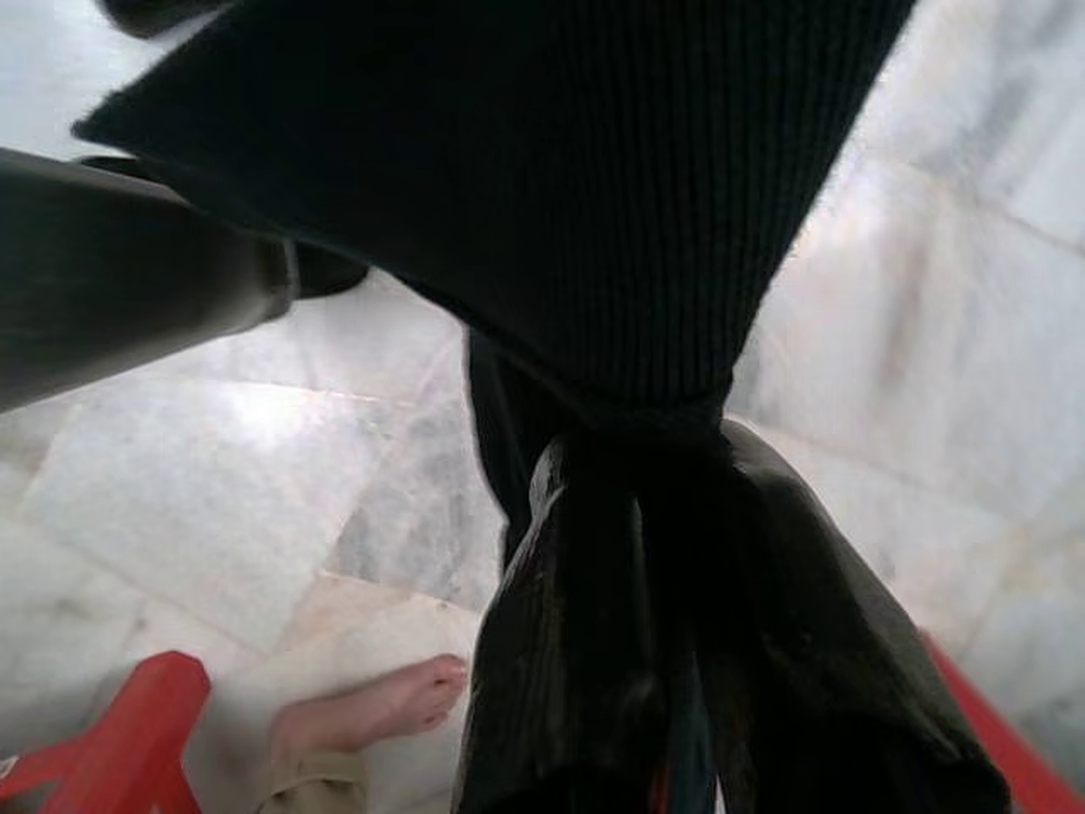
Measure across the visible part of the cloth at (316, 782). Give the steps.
Actual span: about 9.7 cm
Opposite edges: (261, 782), (367, 782)
Span in pixels = 367 - 261 = 106 px
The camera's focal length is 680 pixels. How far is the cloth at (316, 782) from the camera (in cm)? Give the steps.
Depth = focal length * actual span / span in pixels = 680 * 9.7 / 106 = 62.2 cm
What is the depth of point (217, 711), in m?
0.757
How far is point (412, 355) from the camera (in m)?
0.690
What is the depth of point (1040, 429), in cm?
82.3
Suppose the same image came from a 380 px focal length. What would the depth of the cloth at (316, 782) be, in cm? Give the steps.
Depth = focal length * actual span / span in pixels = 380 * 9.7 / 106 = 34.8 cm
